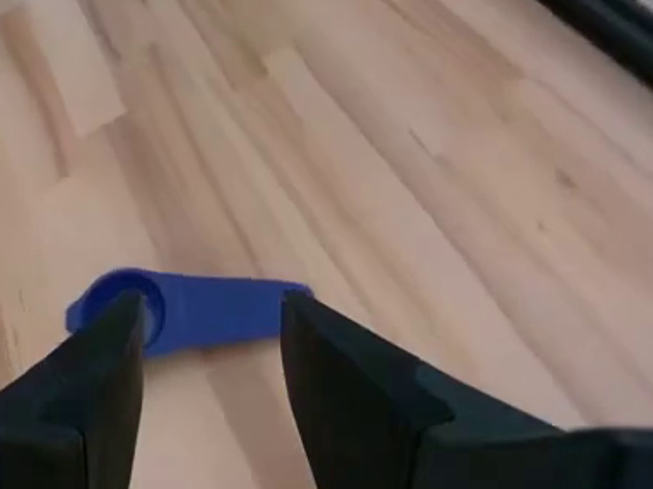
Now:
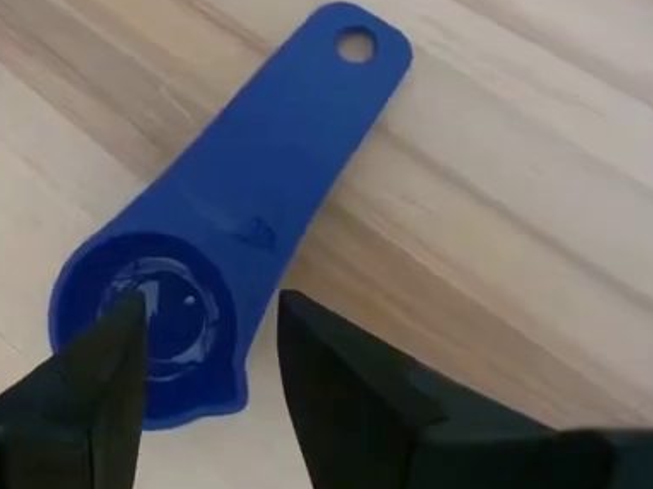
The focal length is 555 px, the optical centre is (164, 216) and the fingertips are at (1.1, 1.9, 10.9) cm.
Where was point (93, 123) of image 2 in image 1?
[153, 231]
